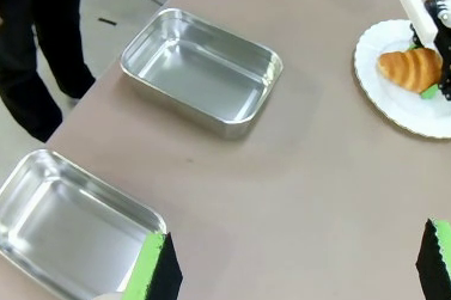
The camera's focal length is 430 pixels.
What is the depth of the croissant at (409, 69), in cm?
63.4
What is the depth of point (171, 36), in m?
0.59
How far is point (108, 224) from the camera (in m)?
0.46
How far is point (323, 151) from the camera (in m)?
0.55
